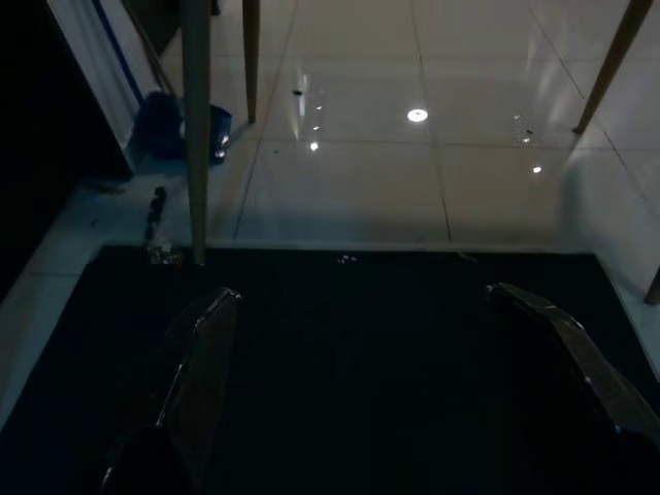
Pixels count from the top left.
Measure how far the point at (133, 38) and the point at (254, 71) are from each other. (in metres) 0.356 metres.
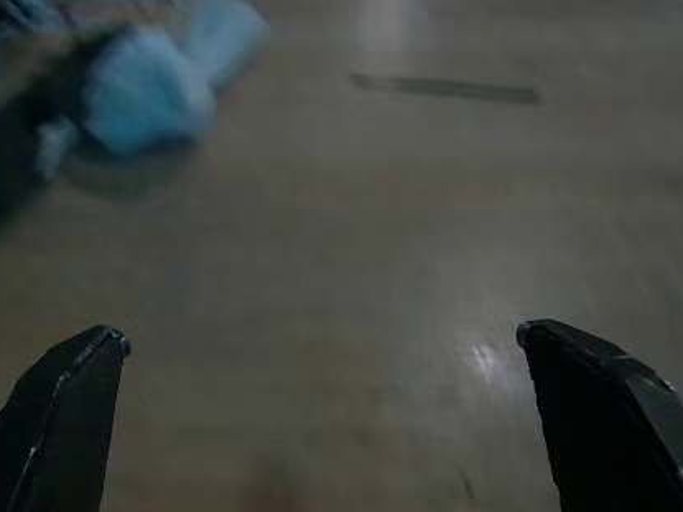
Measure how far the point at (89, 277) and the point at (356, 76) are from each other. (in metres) 0.184 metres.
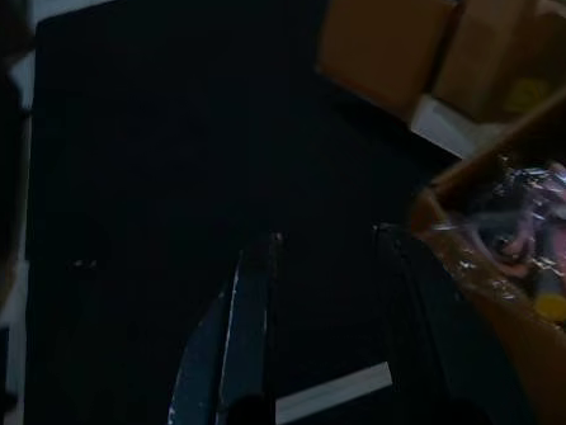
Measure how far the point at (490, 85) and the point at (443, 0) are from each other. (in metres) 0.156 metres.
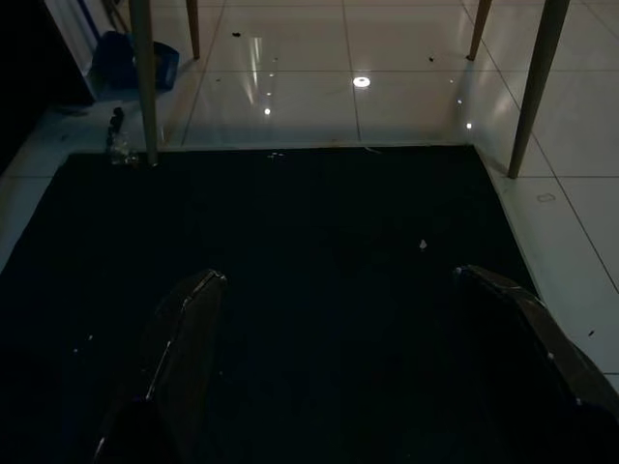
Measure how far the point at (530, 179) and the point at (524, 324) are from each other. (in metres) 1.241 metres.
